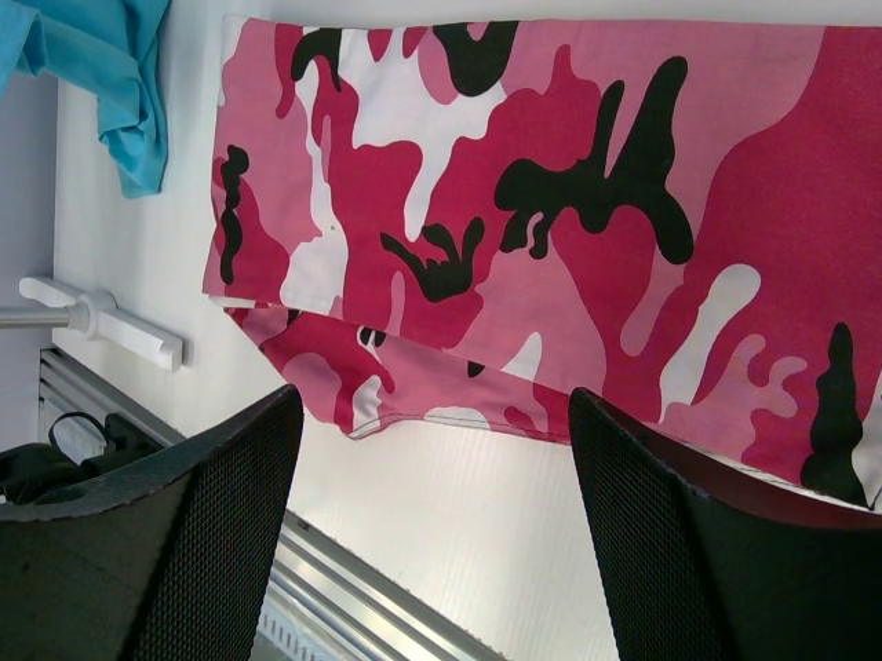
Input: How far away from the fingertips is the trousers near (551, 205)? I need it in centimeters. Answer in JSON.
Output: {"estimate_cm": 17.5}
